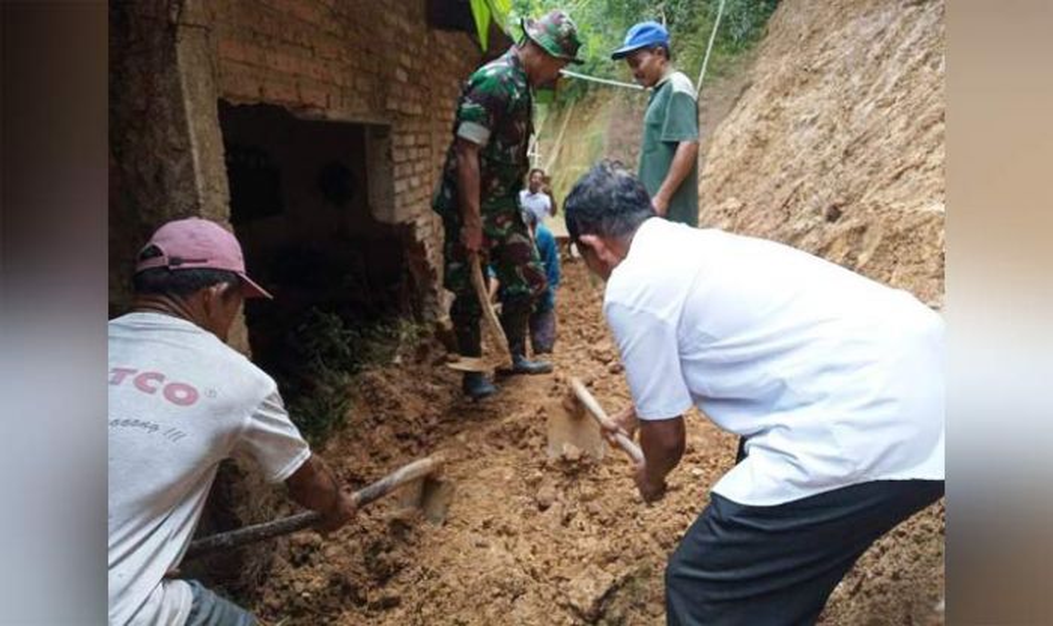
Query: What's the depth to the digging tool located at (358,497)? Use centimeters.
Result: approx. 302.4 cm
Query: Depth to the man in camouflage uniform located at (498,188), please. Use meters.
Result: approx. 4.168 m
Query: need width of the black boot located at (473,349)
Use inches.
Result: approx. 3.8 in
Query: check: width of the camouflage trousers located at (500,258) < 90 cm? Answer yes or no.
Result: yes
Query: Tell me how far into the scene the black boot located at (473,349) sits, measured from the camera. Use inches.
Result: approx. 169.9 in
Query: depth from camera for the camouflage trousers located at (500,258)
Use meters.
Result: approx. 4.301 m
